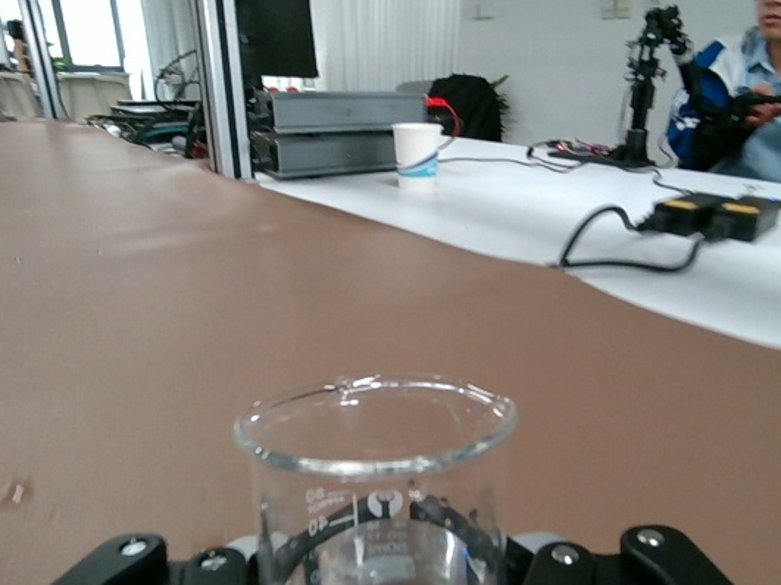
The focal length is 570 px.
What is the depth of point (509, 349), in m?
0.321
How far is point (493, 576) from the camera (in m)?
0.110
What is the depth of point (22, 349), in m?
0.312
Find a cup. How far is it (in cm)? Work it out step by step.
Location: (415, 138)
Edge pixels: (417, 122), (417, 188)
Apparent size = 188 − 122 = 66 px
Actual size ≈ 8.7 cm
Depth = focal length × actual size / apparent size = 570 × 8.7 / 66 = 75.1 cm
